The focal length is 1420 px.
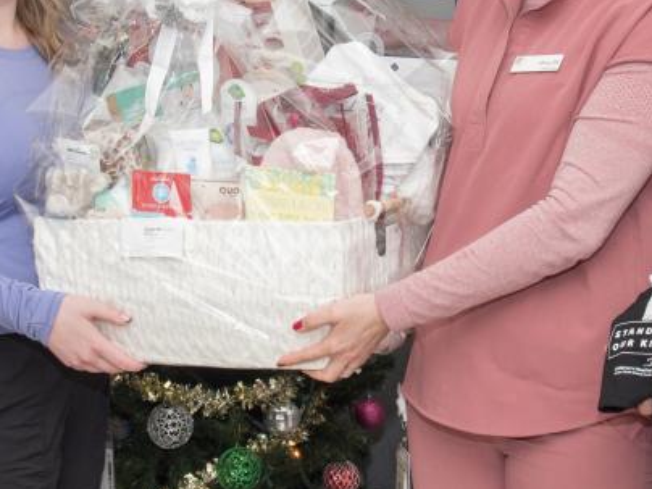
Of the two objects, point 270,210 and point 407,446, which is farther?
point 407,446

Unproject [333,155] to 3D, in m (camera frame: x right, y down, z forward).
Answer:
(0.01, -0.11, 1.77)

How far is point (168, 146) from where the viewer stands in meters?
1.79

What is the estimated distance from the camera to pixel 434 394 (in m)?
1.94

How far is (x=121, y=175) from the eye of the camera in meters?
1.81

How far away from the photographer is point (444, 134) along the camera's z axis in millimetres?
1913

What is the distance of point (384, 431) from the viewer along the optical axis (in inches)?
131

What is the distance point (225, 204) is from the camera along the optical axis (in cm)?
177

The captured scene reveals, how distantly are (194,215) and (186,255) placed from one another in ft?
0.18

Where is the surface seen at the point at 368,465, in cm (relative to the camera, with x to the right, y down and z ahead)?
(10, 50, 328)

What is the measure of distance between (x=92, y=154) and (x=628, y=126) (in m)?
0.67

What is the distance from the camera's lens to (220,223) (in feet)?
5.70

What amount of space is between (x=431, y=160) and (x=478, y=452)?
0.40 m

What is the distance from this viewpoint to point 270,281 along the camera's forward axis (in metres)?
1.75

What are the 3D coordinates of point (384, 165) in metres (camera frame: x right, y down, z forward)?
(0.08, -0.10, 1.85)

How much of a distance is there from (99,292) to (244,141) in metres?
0.27

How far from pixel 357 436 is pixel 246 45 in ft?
3.90

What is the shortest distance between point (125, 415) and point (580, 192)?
137cm

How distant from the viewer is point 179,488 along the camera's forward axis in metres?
2.71

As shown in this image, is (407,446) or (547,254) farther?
(407,446)
